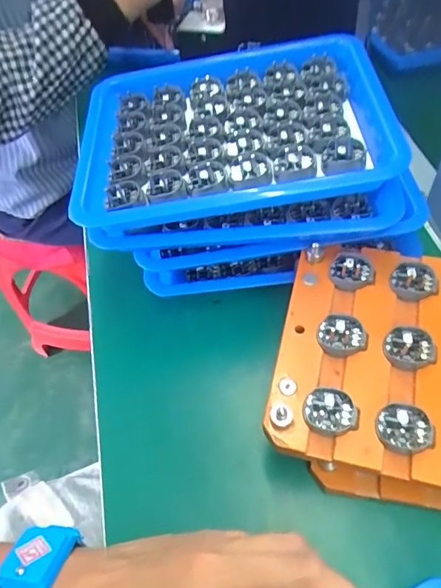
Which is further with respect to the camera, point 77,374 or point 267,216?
point 77,374

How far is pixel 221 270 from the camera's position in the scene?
366 mm

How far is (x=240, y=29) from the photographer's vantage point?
1.608 feet

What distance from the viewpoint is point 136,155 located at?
1.062 feet

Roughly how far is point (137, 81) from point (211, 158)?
0.381ft

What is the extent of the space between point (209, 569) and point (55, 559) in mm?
86

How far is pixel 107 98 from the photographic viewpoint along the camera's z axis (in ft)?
1.160

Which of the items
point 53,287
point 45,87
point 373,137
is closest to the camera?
point 373,137

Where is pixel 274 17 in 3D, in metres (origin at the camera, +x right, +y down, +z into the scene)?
(0.063, -0.325, 0.534)

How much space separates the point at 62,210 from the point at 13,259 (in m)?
0.306

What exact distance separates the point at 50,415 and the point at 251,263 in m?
1.040

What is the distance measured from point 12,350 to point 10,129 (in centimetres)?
90.1

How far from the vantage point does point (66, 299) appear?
1.355 meters

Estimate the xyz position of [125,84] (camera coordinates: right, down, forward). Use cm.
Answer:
(-7.5, -16.5, 35.9)

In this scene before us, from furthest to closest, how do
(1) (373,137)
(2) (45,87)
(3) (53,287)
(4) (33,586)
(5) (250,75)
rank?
(3) (53,287), (2) (45,87), (5) (250,75), (1) (373,137), (4) (33,586)

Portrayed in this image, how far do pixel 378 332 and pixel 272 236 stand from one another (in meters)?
0.092

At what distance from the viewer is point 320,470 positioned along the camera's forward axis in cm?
27.4

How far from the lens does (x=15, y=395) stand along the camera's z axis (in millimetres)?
1229

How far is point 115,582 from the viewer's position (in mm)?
223

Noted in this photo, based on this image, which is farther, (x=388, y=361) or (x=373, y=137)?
(x=373, y=137)

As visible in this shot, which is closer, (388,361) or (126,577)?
(126,577)

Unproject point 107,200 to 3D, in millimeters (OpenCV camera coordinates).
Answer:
(-77, -64, 309)

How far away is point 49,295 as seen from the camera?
1.356 metres
